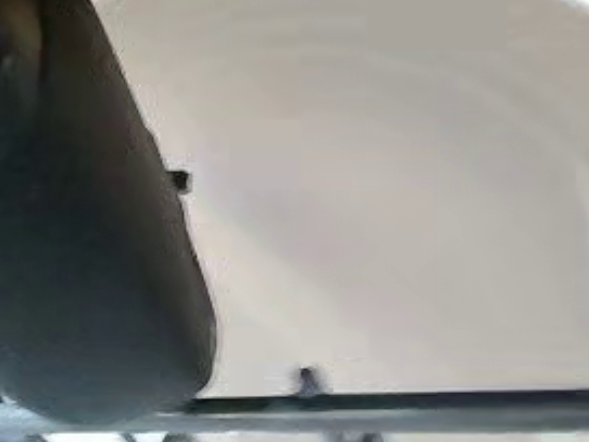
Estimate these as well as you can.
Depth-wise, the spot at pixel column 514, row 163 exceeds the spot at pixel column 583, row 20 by 2.3cm.
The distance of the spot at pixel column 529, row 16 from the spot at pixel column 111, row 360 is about 8.8cm.
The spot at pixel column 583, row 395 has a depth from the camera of 10.7cm.
